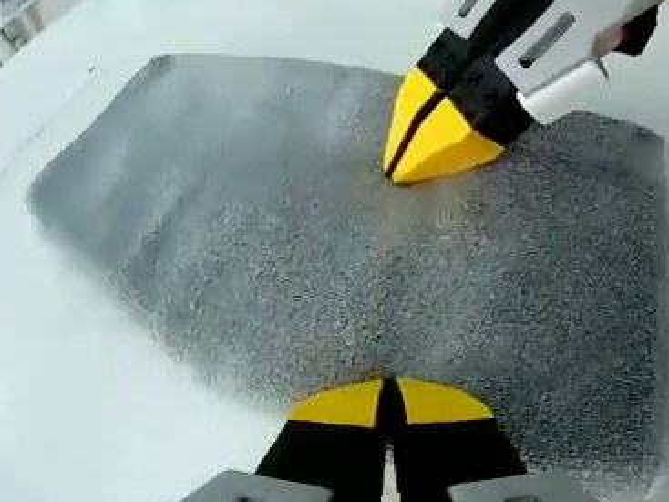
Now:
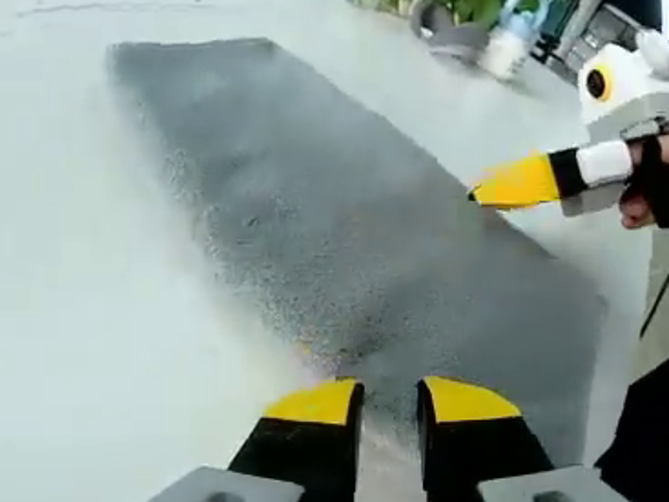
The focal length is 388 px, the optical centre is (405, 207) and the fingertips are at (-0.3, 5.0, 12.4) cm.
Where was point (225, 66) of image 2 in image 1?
[125, 125]
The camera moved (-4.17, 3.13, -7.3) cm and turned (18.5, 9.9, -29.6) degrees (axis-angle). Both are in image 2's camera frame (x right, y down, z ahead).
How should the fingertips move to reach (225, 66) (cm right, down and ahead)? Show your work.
Match in image 1: (125, 125)
Lens distortion: too large to triangulate
Depth ~ 26.6 cm
Right of the camera ~ -14.1 cm
Down from the camera ~ -11.0 cm
From the fingertips = (right, down, depth) - fingertips = (-14.1, -11.0, 26.6) - (-0.3, 5.0, 12.4) = (-13.8, -16.0, 14.2) cm
Between the fingers? no
